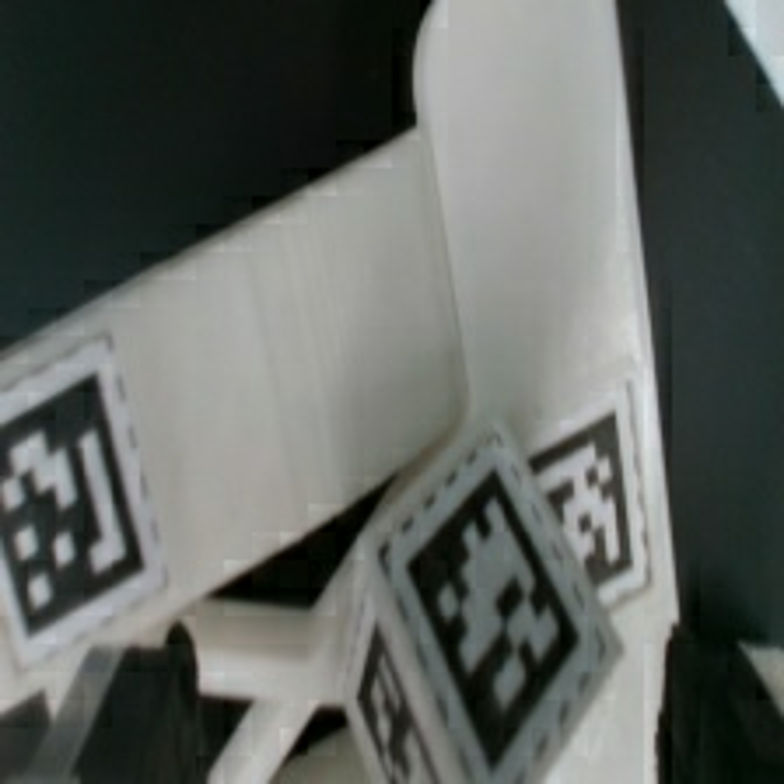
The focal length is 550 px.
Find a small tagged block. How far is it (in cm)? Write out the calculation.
Pixel: (484, 642)
Endpoints: (347, 684), (578, 568)
Size in the image = sqrt((578 - 347)**2 + (684 - 568)**2) = 258 px
True size ~ 4.2 cm
Distance = focal length * true size / size in the image = 550 * 4.2 / 258 = 9.0 cm
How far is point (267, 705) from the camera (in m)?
0.108
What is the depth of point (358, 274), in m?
0.093
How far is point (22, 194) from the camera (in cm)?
10.8
